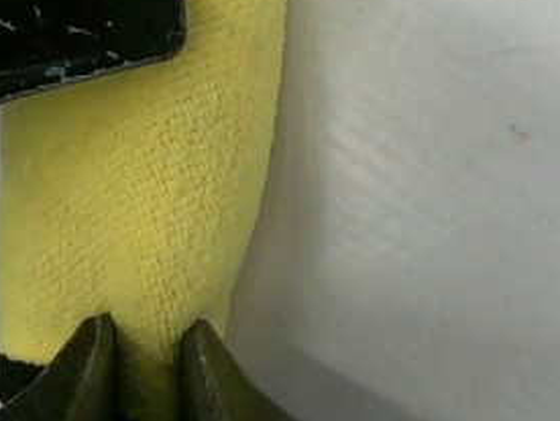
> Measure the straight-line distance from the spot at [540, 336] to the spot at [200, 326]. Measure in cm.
About 5.9 centimetres.
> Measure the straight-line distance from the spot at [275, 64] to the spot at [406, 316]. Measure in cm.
About 5.2 centimetres.
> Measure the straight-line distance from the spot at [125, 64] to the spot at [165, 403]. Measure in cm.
About 6.1 centimetres.
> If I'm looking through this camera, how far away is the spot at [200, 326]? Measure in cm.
About 13.6 centimetres.
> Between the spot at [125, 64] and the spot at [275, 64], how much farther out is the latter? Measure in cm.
About 2.7 centimetres.
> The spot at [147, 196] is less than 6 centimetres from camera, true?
No.
